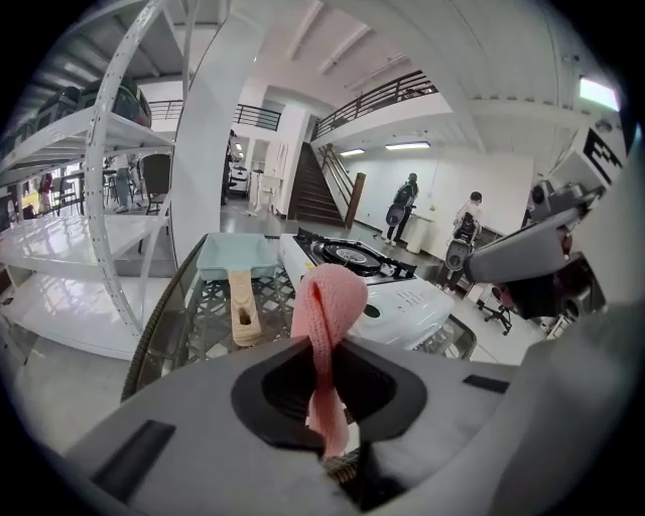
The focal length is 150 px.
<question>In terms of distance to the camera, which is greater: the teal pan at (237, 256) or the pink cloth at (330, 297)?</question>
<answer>teal pan</answer>
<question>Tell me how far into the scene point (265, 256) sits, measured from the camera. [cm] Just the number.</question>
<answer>36.5</answer>
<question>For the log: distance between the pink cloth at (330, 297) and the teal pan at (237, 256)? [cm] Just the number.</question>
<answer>38.9</answer>
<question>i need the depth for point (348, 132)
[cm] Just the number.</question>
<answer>330.6</answer>
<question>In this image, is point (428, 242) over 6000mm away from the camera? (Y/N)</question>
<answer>N</answer>
